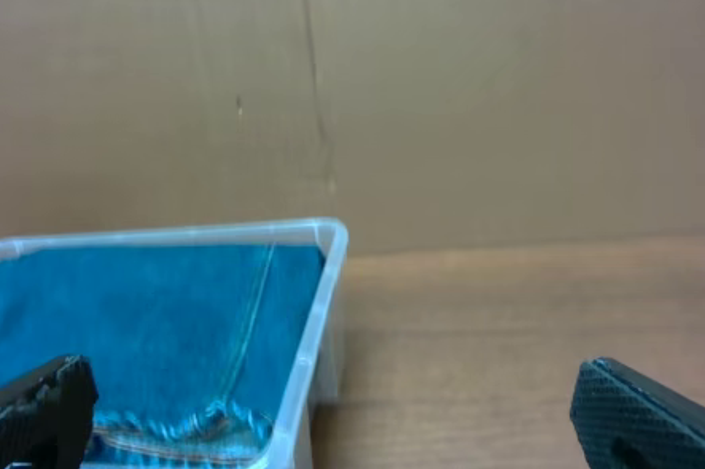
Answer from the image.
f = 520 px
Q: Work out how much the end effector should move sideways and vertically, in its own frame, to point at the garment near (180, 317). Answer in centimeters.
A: 11.7 left / 17.6 down
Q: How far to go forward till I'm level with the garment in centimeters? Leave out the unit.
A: 24.5
